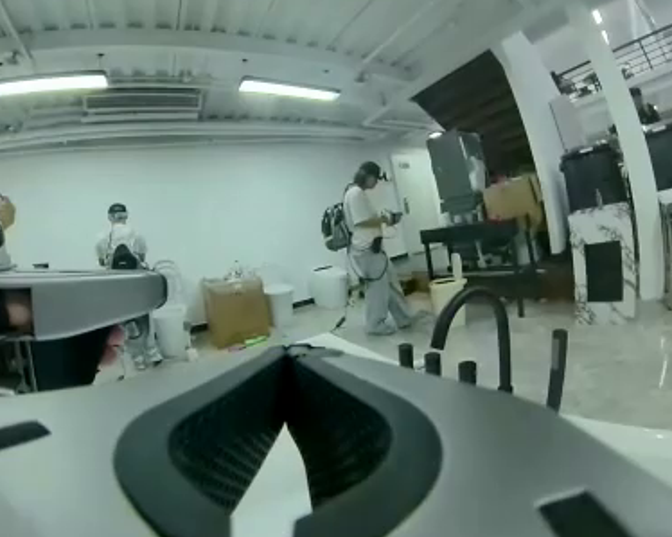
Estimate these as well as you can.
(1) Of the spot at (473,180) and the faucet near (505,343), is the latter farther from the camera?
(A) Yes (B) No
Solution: B
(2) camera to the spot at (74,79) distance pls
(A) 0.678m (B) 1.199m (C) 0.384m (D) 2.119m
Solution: B
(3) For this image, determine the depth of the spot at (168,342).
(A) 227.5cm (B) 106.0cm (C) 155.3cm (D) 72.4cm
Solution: A
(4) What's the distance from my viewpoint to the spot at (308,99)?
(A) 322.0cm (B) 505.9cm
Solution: A
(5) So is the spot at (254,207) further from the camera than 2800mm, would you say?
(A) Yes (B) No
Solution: A
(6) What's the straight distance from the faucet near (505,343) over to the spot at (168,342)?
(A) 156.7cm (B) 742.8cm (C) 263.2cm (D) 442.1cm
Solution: C
